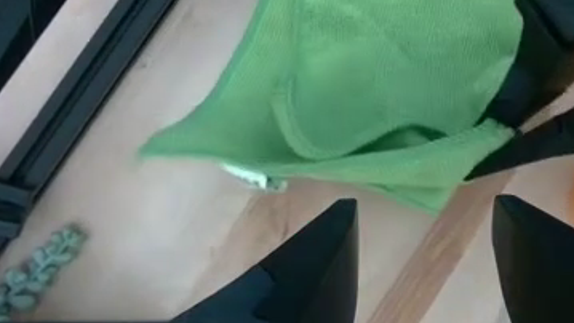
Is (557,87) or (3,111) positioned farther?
(3,111)

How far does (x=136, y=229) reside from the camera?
0.31 metres

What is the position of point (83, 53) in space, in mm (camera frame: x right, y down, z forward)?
(-102, -56, 283)

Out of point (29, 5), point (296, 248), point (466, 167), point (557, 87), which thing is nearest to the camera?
point (296, 248)

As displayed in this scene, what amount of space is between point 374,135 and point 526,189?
0.377ft

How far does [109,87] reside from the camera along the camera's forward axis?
0.29 meters

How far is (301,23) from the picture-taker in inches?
11.21

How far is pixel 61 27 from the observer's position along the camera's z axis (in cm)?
29.5

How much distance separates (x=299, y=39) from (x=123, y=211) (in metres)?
0.14

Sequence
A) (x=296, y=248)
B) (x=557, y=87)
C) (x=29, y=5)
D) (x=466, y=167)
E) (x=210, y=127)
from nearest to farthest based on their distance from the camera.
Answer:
(x=296, y=248) < (x=557, y=87) < (x=466, y=167) < (x=210, y=127) < (x=29, y=5)

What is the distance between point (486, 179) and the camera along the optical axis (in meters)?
0.32

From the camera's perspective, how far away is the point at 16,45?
1.836 ft

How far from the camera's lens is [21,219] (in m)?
0.29

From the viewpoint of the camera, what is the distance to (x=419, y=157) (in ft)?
0.66

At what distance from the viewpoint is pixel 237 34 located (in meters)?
0.30

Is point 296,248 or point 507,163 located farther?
point 507,163

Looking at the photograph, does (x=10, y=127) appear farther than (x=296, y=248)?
Yes

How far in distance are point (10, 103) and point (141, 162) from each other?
0.07 meters

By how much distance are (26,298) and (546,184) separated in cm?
30.9

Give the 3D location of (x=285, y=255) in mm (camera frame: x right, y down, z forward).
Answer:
(0, 14, 79)

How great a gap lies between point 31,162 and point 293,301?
26.2 centimetres

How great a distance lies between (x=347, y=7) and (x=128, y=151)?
14.6 cm

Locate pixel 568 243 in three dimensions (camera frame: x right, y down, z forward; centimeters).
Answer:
(4.3, 1.3, 7.5)
